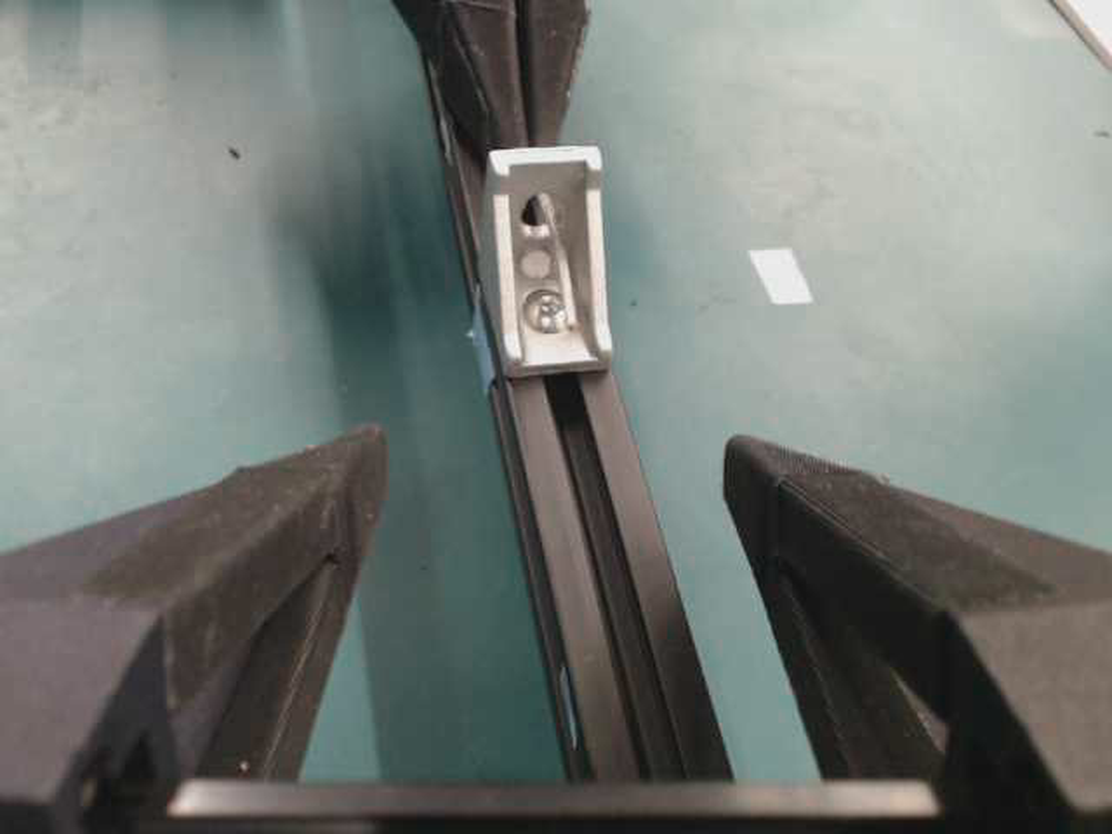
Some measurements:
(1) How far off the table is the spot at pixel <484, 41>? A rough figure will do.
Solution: about 62mm
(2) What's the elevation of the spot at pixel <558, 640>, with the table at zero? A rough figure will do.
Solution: about 34mm
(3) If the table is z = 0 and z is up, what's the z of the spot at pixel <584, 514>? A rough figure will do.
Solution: about 33mm
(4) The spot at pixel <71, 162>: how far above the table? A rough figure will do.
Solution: about 0mm
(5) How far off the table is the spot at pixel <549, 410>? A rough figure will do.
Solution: about 36mm
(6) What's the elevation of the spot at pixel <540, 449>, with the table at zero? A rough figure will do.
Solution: about 36mm
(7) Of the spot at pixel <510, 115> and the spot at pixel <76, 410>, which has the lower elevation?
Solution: the spot at pixel <76, 410>
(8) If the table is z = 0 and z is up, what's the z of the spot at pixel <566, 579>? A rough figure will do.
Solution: about 36mm
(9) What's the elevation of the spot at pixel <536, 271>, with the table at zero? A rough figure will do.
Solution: about 45mm
